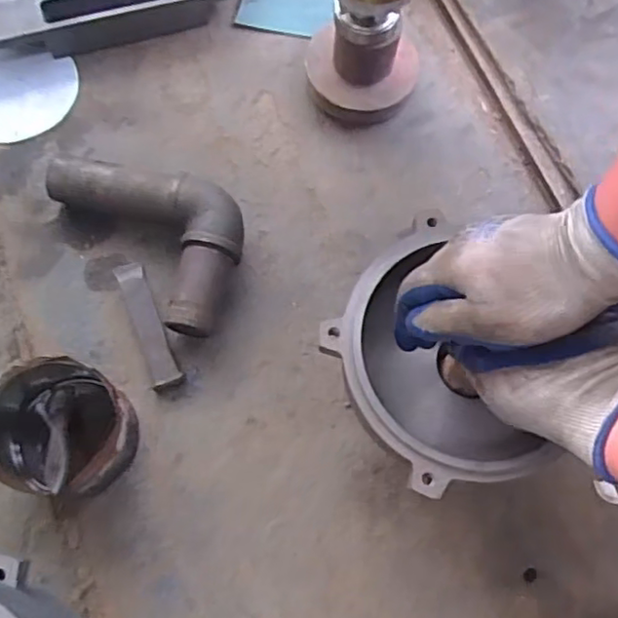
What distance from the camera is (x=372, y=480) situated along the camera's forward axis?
557 millimetres

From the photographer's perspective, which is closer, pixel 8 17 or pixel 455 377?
pixel 455 377

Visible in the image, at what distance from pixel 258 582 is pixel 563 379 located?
30.2 centimetres

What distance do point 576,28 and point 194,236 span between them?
0.48 meters

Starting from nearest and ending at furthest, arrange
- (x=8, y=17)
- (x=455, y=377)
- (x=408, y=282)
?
(x=408, y=282)
(x=455, y=377)
(x=8, y=17)

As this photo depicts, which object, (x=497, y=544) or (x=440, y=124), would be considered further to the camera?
(x=440, y=124)

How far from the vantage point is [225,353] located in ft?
1.94

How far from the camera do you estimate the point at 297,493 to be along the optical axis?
550 mm

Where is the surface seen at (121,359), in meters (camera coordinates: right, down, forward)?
(-0.168, 0.045, 0.579)

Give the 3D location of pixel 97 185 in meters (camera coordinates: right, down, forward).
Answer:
(-0.193, -0.113, 0.591)

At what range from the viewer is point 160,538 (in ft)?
1.77

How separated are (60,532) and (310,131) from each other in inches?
17.57

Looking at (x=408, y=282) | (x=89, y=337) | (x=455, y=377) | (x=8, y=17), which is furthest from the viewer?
(x=8, y=17)

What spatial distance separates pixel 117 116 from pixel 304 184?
20.7 cm

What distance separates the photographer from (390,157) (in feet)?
2.19

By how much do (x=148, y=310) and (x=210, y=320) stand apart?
76 mm

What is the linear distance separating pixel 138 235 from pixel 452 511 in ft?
1.24

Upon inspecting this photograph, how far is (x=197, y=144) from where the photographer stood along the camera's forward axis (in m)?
0.66

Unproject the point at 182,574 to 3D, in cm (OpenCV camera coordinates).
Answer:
(-10.4, 21.8, 53.1)

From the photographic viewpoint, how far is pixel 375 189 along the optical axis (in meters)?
0.66

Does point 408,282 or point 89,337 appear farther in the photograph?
point 89,337

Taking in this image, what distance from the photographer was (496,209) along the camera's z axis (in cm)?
65.3

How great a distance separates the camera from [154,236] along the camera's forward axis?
0.61 meters
